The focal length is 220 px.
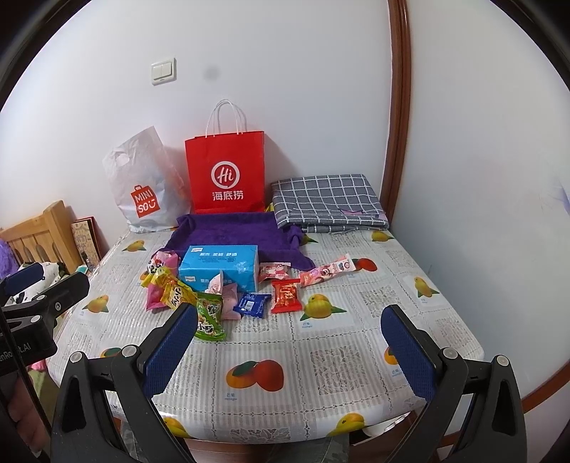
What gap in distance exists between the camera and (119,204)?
556mm

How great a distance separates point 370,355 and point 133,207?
735mm

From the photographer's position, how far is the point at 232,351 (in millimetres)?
303

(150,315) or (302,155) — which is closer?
(150,315)

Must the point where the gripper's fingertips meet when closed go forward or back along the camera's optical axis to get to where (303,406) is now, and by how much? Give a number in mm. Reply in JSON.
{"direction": "forward", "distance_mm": 102}

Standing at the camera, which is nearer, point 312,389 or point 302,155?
point 312,389

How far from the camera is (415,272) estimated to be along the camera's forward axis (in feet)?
1.517

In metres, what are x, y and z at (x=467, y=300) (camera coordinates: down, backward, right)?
(0.156, -0.431, 0.478)

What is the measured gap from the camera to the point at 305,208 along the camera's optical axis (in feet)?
2.072

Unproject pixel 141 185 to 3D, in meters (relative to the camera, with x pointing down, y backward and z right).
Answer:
(-0.169, -0.524, -0.437)

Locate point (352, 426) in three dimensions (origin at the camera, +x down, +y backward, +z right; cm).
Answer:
(23.9, -20.2, 8.1)

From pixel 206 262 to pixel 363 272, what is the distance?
1.106 feet

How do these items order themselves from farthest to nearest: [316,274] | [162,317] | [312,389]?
[316,274] → [162,317] → [312,389]

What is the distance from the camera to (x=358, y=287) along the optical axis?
43.5 centimetres

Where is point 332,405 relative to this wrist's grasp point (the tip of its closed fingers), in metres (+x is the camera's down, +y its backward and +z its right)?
(0.181, -0.101, 0.056)

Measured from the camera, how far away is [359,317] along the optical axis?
364mm

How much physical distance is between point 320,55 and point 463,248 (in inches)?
28.19

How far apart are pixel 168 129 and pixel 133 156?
0.185 metres

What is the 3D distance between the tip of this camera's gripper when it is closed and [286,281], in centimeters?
29.0

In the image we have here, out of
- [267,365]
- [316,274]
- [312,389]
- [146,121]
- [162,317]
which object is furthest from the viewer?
[146,121]

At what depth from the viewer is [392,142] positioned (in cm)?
66.9

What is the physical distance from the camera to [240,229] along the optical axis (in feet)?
2.033

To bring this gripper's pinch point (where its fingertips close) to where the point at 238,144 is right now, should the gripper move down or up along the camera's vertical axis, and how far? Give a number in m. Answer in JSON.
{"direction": "up", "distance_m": 0.305}

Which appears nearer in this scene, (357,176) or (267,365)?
(267,365)

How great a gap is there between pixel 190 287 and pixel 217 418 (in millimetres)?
265

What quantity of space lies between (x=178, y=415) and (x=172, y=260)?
0.988 ft

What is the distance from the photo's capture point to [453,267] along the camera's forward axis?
49.7cm
